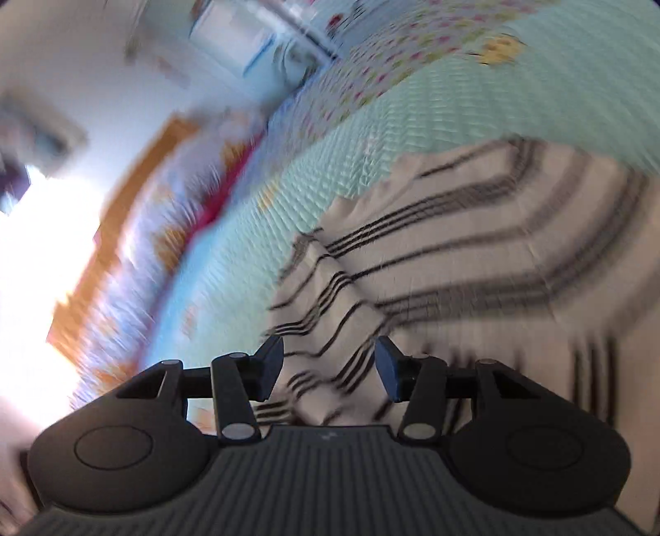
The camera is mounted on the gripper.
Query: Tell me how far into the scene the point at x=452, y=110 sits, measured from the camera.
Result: Approximately 0.291 metres.
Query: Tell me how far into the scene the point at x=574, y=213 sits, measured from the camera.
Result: Approximately 0.134 metres.
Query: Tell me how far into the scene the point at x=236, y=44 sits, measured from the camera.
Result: Approximately 1.677 metres.
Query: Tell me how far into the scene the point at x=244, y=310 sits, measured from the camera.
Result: Approximately 0.452 metres.
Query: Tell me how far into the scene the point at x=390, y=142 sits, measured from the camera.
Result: Approximately 0.359 metres.
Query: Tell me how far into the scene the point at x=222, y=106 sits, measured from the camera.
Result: Approximately 1.891 metres.
